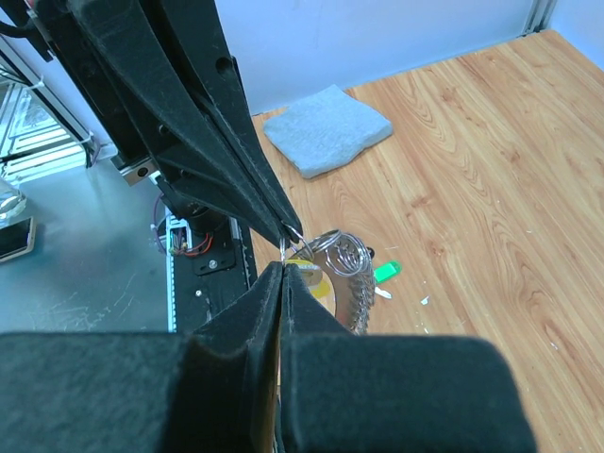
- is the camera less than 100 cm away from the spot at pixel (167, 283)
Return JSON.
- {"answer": true}
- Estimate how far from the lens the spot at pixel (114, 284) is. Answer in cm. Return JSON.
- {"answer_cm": 61.5}
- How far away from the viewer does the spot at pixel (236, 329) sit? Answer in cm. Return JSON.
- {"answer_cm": 8.0}
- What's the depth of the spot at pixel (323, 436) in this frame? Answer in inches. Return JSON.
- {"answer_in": 1.1}
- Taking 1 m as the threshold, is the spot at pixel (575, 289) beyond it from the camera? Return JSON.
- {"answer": false}
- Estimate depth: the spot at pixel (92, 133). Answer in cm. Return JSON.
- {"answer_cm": 78.7}
